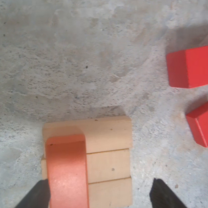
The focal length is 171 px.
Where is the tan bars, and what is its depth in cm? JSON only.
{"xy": [107, 166], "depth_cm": 14.7}
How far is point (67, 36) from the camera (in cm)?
14.5
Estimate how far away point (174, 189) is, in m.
0.174
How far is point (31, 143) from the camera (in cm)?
14.8
